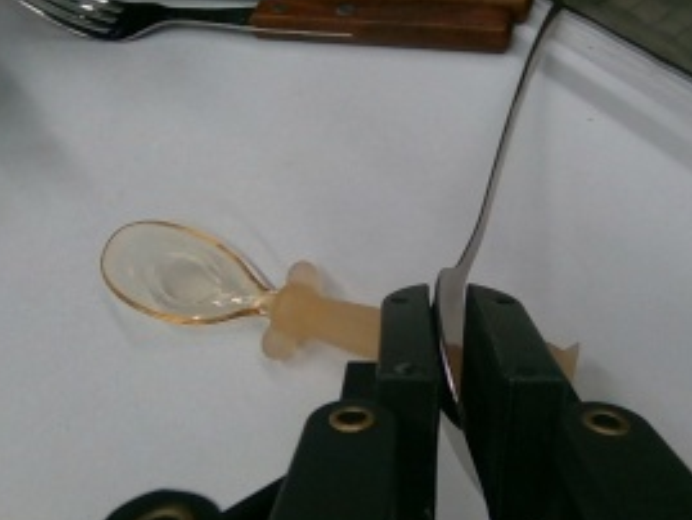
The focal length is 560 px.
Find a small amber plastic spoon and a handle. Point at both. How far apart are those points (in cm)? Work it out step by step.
Small amber plastic spoon: pixel (176, 274), depth ≈ 16.8 cm
Handle: pixel (382, 24), depth ≈ 20.1 cm
Difference across the image ≈ 11.0 cm
Depth difference = 20.1 - 16.8 = 3.3 cm
Straight-line distance = √(difference across the image² + depth difference²) = √(11.0² + 3.3²) = 11.5 cm
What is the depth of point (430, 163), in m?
0.177
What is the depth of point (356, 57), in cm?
20.6
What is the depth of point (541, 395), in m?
0.070
